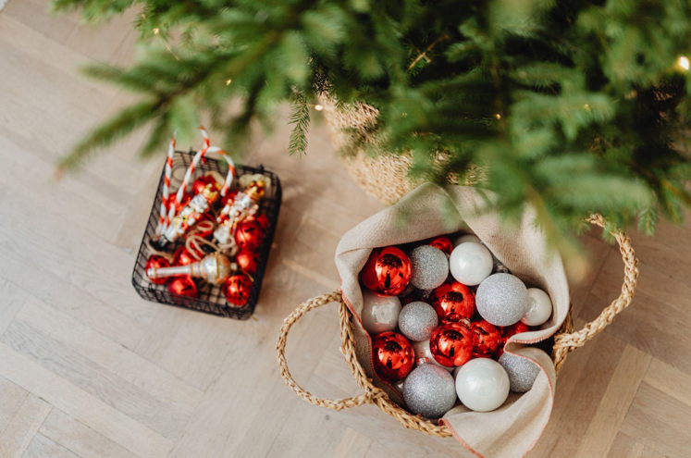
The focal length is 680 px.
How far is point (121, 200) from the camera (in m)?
1.053
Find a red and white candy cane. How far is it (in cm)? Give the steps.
Position in the image: (166, 189)
Endpoints: (161, 232), (173, 134)
Size in the image = sqrt((173 - 161)^2 + (232 - 134)^2) = 99 px
Physical size ≈ 14.0 cm
Depth = focal length * physical size / size in the image = 680 * 14.0 / 99 = 96.2 cm
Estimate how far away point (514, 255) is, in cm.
85.6
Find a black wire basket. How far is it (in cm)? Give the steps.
Position in the image: (204, 289)
Endpoints: (184, 307), (236, 167)
Size in the image = sqrt((236 - 184)^2 + (307 - 167)^2) = 149 px
Physical size ≈ 21.8 cm
Depth = focal length * physical size / size in the image = 680 * 21.8 / 149 = 99.5 cm
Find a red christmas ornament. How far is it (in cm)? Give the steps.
Position in the image: (387, 271)
Endpoints: (366, 287), (407, 256)
Size in the image = sqrt((407 - 366)^2 + (287 - 256)^2) = 51 px
Physical size ≈ 6.2 cm
Depth = focal length * physical size / size in the image = 680 * 6.2 / 51 = 82.7 cm
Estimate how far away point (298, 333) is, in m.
0.997
